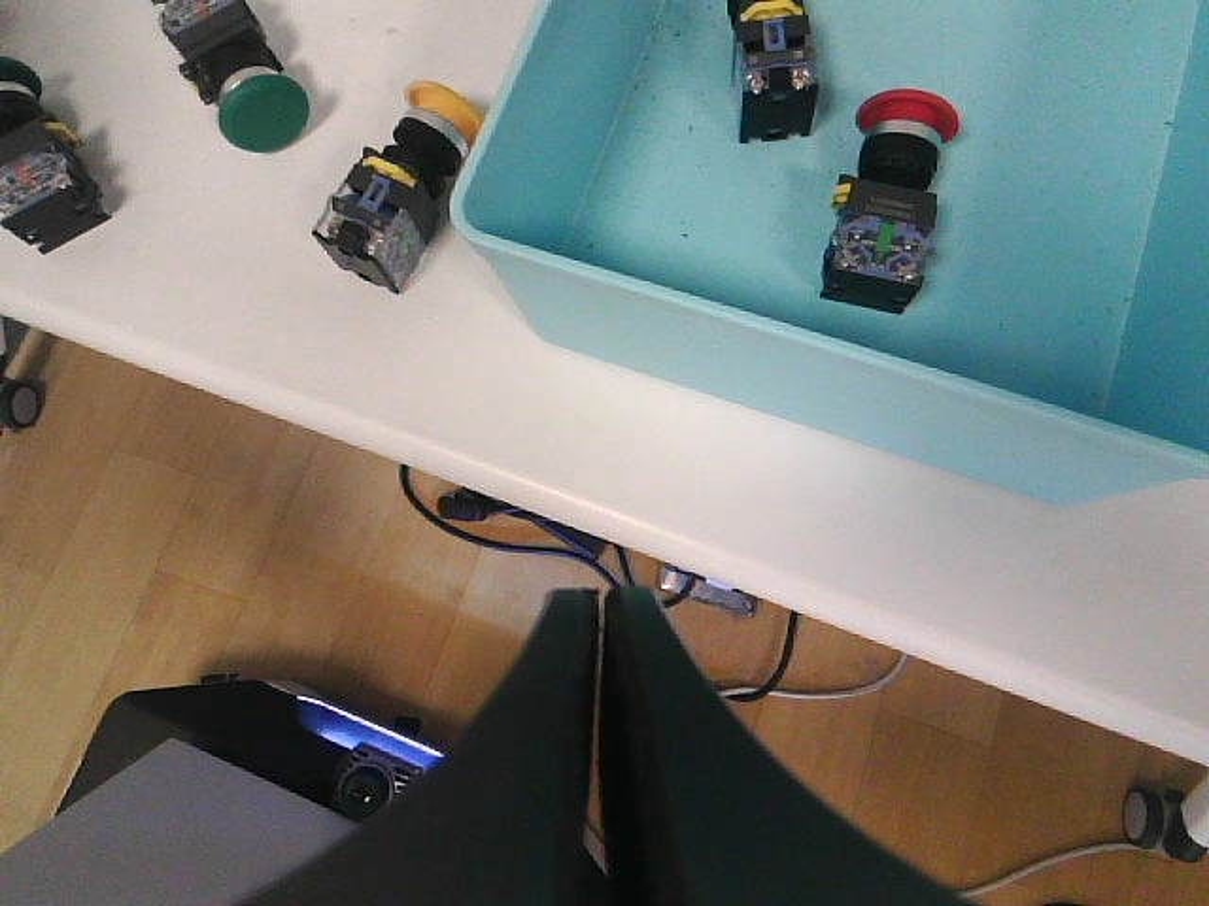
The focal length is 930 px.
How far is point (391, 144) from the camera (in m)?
0.407
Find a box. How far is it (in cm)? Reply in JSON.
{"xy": [656, 244], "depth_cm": 38.1}
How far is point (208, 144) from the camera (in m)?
0.411
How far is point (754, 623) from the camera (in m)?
1.088
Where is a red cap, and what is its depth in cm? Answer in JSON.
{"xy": [917, 104], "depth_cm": 35.0}
